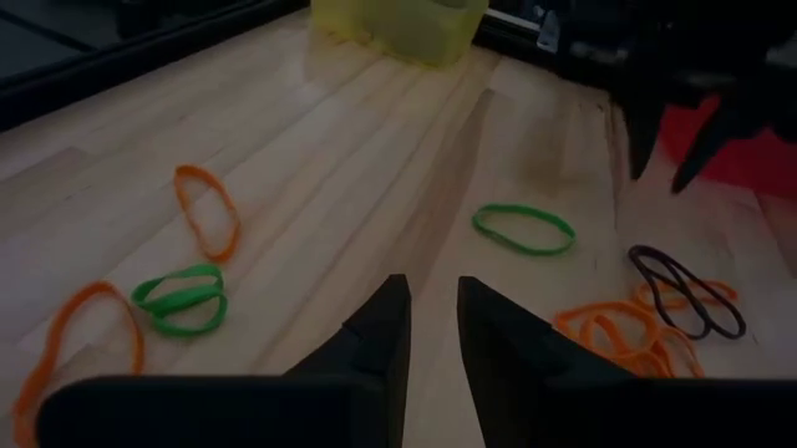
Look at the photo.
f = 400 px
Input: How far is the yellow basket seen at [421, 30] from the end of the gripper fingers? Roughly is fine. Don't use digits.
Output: three hundred seventy-two millimetres
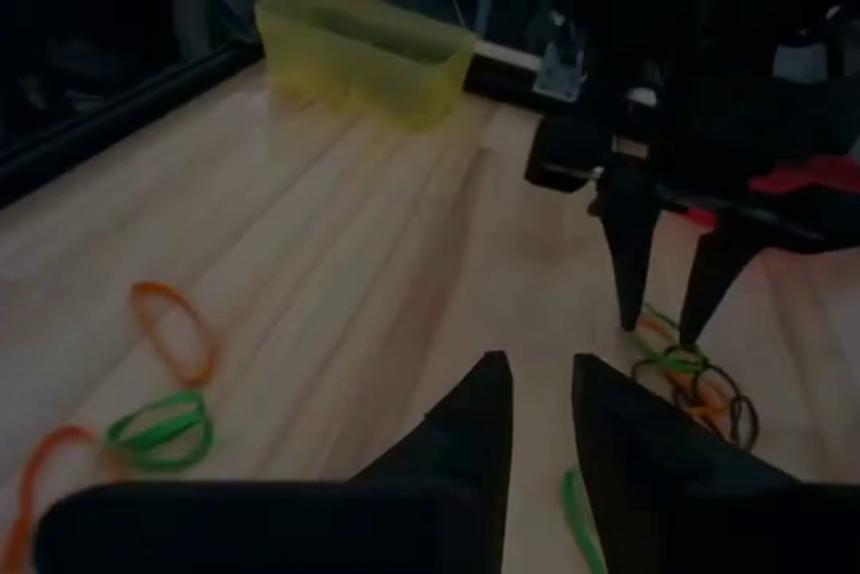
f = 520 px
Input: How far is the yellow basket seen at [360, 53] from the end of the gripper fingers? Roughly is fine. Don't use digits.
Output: four hundred thirty-four millimetres
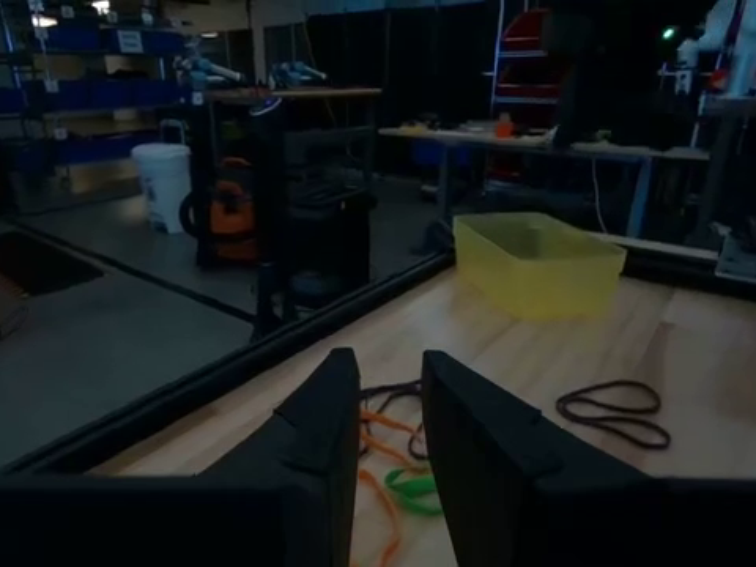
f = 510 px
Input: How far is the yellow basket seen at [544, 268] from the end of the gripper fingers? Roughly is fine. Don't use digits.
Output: four hundred forty-five millimetres
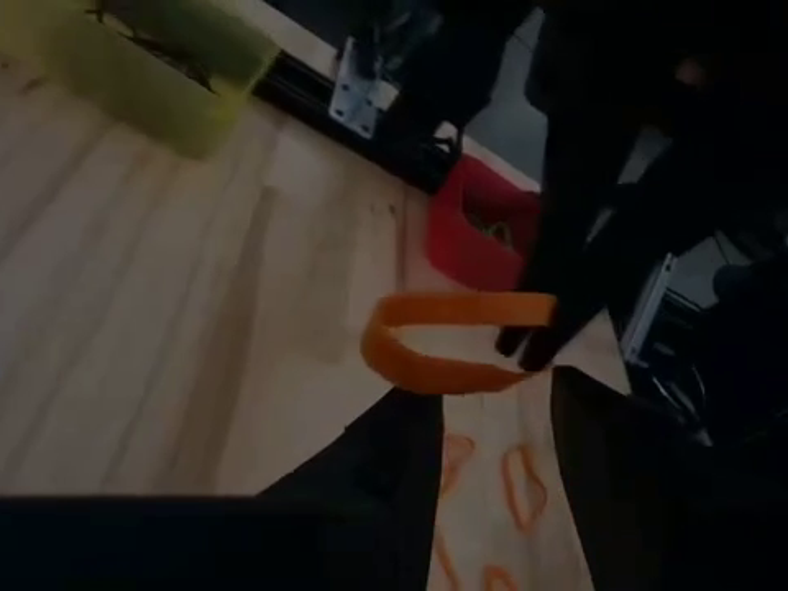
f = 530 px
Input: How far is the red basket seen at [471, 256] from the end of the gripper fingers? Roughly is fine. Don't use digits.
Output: four hundred eighteen millimetres
